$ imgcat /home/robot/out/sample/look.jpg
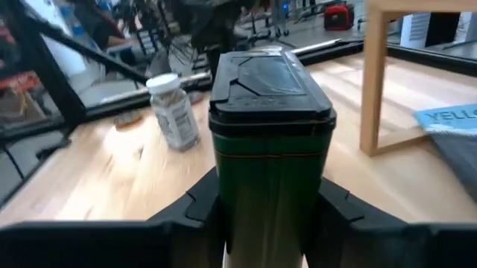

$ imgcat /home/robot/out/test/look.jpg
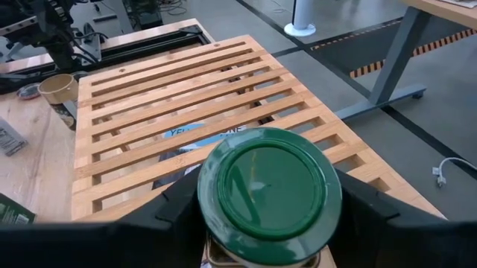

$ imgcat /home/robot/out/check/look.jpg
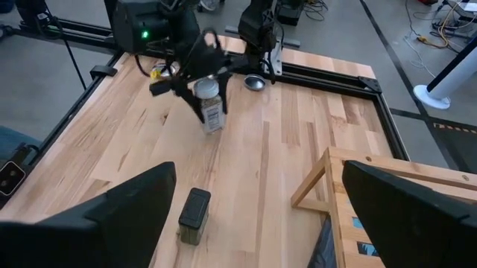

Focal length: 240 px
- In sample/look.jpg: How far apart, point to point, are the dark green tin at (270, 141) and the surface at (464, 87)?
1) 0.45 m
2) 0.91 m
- 1)
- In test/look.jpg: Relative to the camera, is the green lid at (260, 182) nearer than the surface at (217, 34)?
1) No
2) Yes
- 2)
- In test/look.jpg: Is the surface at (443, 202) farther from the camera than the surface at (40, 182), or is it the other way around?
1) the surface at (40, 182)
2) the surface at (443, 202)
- 2)
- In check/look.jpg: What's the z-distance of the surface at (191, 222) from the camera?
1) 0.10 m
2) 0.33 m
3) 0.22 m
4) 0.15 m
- 2)
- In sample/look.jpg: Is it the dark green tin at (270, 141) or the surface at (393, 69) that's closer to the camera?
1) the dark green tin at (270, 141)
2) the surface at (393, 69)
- 1)
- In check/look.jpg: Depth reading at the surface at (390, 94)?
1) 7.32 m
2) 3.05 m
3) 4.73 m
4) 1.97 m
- 4)
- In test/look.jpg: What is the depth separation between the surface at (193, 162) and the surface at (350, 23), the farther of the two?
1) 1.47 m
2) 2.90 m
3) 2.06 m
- 3)
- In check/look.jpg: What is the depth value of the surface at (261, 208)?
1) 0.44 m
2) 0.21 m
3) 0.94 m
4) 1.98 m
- 1)
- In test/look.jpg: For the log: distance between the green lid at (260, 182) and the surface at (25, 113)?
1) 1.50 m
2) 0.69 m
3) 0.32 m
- 2)
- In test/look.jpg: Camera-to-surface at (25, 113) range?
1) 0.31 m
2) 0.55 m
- 2)
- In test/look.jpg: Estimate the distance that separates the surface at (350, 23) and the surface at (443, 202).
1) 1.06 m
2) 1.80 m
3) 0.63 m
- 2)
